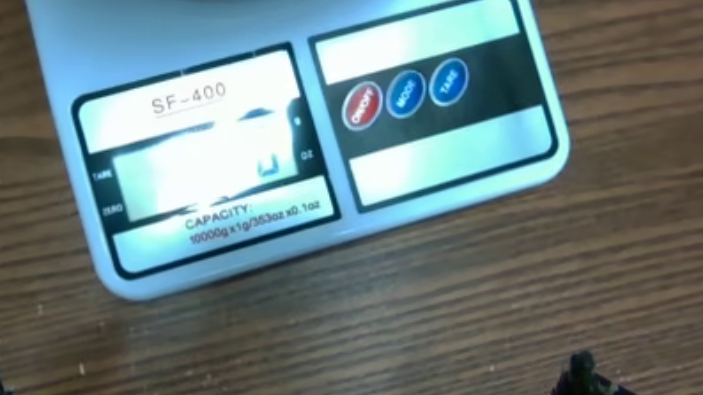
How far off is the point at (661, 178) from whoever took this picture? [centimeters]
Approx. 21.0 centimeters.
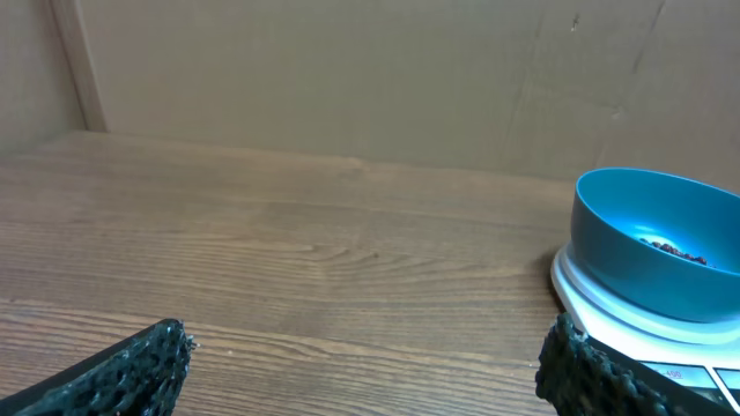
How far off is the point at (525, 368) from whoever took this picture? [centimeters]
Approx. 29.1 centimeters.
